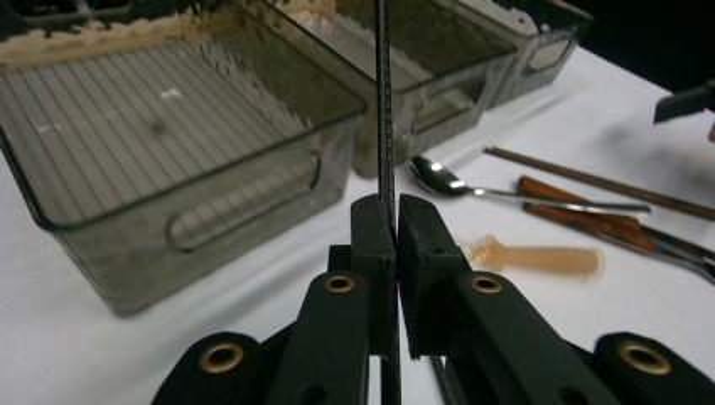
farther from camera (the point at (85, 36) vs the point at (646, 311)) = the point at (85, 36)
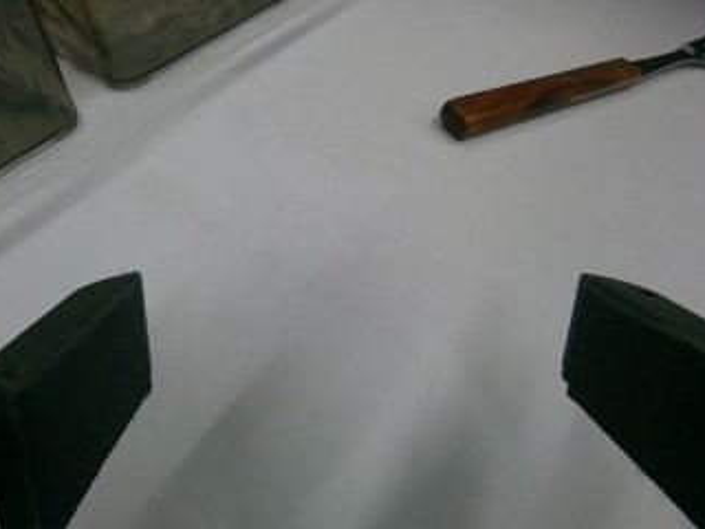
farther from camera (the point at (355, 450) vs the point at (697, 380)) = the point at (355, 450)
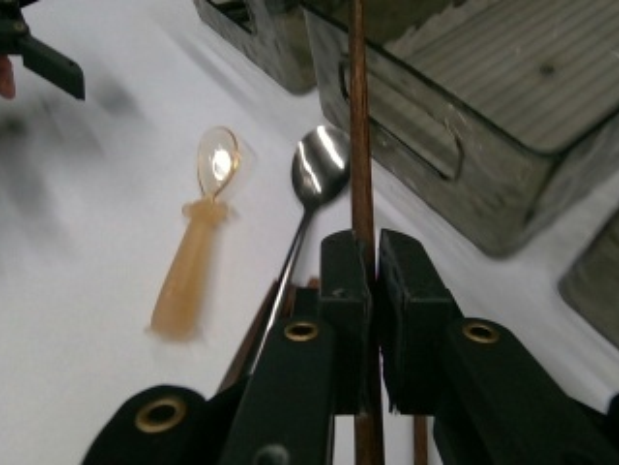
farther from camera (the point at (575, 200) vs the point at (424, 318)) = the point at (575, 200)
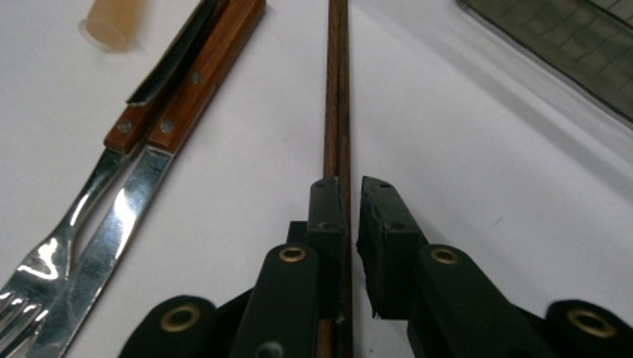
farther from camera (the point at (476, 267) vs the point at (214, 32)) = the point at (214, 32)
